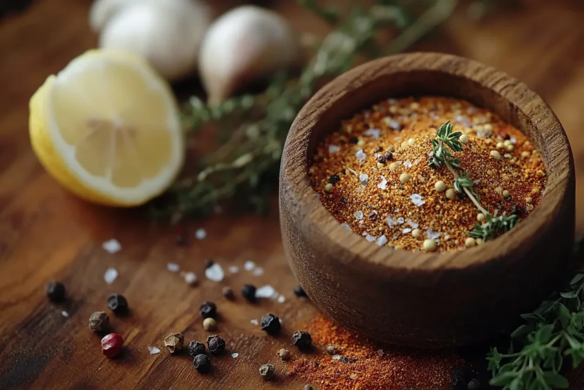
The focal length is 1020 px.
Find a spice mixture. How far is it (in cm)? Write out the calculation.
Location: (417, 190)
Endpoints: (311, 176), (543, 171)
Apparent size = sqrt((543 - 311)**2 + (176 - 171)**2) = 232 px
Actual size ~ 7.0 cm
Depth = focal length * actual size / apparent size = 1020 * 7.0 / 232 = 30.8 cm
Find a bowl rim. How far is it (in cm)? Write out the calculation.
Location: (422, 258)
Endpoints: (280, 167), (572, 162)
Apparent size = sqrt((572 - 280)**2 + (167 - 162)**2) = 292 px
Actual size ~ 8.6 cm
Depth = focal length * actual size / apparent size = 1020 * 8.6 / 292 = 30.0 cm
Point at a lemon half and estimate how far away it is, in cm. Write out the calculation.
Location: (108, 129)
Endpoints: (56, 75), (166, 188)
Apparent size = sqrt((166 - 56)**2 + (188 - 75)**2) = 158 px
Actual size ~ 5.5 cm
Depth = focal length * actual size / apparent size = 1020 * 5.5 / 158 = 35.5 cm
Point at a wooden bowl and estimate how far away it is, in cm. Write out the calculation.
Location: (420, 274)
Endpoints: (349, 71), (487, 336)
Apparent size = sqrt((487 - 349)**2 + (336 - 71)**2) = 299 px
Actual size ~ 8.6 cm
Depth = focal length * actual size / apparent size = 1020 * 8.6 / 299 = 29.3 cm
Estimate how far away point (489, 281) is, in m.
0.280
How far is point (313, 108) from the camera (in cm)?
31.7
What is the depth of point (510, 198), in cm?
29.8
